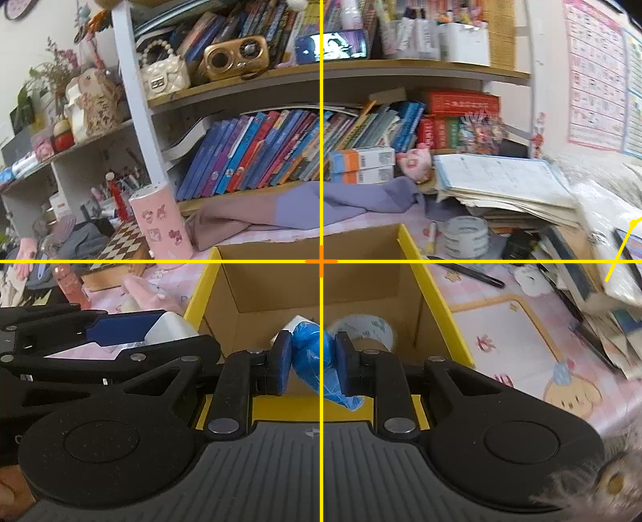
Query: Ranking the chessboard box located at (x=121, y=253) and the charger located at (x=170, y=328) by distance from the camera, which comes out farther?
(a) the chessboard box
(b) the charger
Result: (a) the chessboard box
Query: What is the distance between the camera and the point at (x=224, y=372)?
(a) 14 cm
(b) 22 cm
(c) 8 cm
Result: (c) 8 cm
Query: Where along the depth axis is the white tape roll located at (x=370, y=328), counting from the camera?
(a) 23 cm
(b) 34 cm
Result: (b) 34 cm
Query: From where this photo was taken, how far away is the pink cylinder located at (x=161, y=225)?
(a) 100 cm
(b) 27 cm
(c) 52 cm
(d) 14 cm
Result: (c) 52 cm
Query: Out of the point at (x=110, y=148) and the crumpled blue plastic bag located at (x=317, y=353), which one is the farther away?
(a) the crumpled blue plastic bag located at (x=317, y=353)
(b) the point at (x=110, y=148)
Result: (b) the point at (x=110, y=148)
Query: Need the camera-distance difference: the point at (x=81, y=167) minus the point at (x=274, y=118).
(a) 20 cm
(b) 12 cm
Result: (b) 12 cm
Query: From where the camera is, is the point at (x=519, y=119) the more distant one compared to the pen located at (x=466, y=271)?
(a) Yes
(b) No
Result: (a) Yes
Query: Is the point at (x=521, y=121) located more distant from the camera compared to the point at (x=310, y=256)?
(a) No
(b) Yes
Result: (b) Yes
